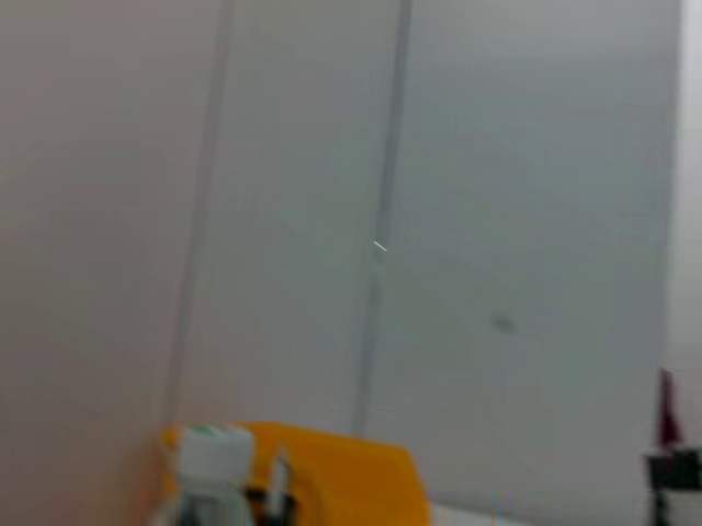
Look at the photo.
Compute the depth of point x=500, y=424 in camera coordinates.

922 mm.

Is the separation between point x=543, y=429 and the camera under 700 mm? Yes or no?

No.

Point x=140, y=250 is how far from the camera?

625 mm.

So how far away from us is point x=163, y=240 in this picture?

648 mm.

